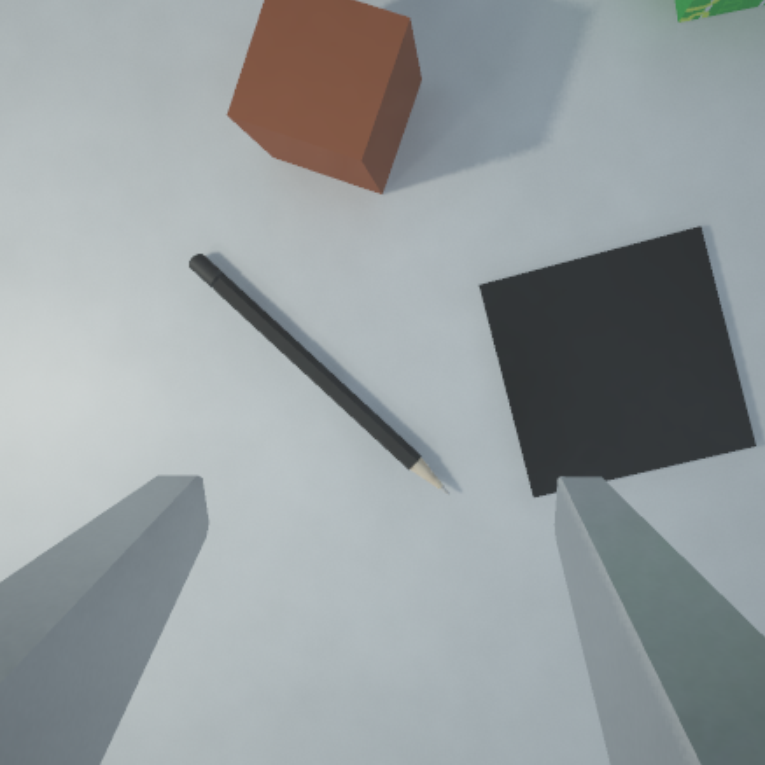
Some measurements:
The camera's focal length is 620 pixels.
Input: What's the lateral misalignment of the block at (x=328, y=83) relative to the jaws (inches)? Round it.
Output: left 1
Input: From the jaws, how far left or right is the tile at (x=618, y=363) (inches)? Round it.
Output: right 3
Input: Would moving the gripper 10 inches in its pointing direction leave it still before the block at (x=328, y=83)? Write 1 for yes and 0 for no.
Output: 0
